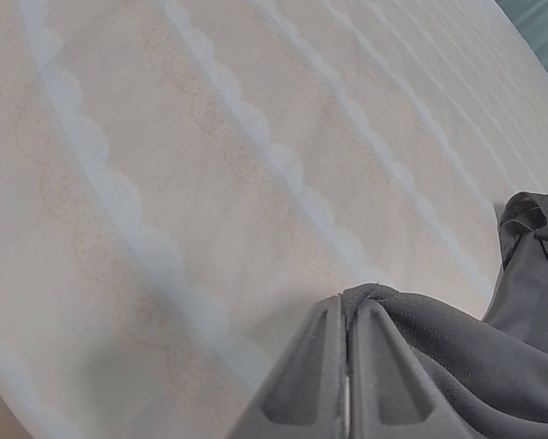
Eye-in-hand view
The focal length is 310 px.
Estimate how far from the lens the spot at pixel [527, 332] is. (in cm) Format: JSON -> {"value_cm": 21.1}
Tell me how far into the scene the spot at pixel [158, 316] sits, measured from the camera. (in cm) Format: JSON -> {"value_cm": 12.2}
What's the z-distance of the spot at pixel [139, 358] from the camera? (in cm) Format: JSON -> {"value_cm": 11.6}
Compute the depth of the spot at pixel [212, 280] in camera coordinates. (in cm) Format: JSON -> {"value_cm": 13.5}
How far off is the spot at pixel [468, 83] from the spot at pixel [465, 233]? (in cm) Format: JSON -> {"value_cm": 22.9}
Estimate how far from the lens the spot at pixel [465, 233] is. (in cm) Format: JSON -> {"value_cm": 21.5}
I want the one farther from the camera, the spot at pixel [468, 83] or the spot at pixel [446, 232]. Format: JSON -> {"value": "spot at pixel [468, 83]"}
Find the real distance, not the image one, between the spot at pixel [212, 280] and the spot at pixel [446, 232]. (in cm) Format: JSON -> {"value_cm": 16.6}
